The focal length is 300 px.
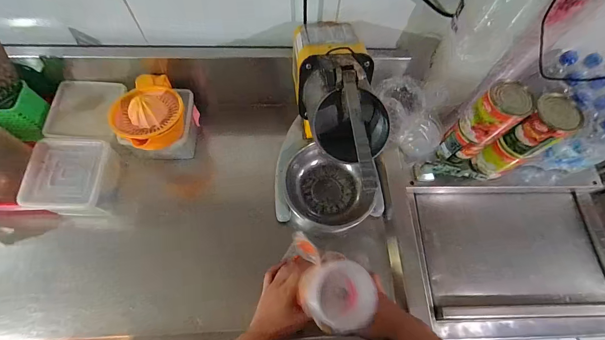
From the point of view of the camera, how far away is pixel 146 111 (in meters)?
0.575

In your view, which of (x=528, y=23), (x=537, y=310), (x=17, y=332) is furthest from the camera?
(x=537, y=310)

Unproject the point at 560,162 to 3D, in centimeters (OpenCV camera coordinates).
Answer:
(62.0, -1.8, 73.0)

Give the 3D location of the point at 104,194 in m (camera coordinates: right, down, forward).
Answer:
(-0.426, 0.053, 0.654)

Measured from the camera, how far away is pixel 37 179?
0.589 metres

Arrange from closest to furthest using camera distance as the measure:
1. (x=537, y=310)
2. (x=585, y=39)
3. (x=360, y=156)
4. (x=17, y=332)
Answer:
(x=360, y=156)
(x=17, y=332)
(x=585, y=39)
(x=537, y=310)

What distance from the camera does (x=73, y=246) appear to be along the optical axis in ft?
2.073

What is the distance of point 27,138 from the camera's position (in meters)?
0.646

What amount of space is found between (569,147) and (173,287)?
0.959 m

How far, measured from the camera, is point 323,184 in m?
0.710

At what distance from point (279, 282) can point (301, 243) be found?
12.7 cm

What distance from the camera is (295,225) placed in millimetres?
740

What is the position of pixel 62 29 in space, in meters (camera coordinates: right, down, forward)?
(-0.481, -0.282, 0.610)

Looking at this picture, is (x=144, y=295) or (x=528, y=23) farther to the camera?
(x=144, y=295)

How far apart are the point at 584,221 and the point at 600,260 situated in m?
0.096

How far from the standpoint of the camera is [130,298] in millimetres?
654

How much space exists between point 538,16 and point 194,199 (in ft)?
2.540

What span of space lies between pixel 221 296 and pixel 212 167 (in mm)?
314

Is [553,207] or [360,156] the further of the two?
[553,207]

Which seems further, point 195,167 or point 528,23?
point 195,167

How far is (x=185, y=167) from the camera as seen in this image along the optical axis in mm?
751

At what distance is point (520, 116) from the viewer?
566 mm

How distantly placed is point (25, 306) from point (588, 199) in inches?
51.33
